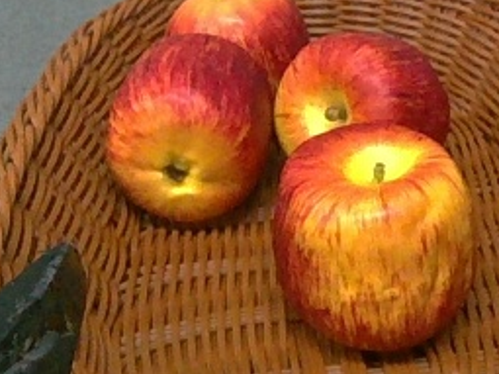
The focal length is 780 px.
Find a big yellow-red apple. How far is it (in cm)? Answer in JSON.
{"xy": [372, 233], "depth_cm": 23.7}
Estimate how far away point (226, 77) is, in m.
0.304
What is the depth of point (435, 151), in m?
0.258
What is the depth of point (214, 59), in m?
0.310
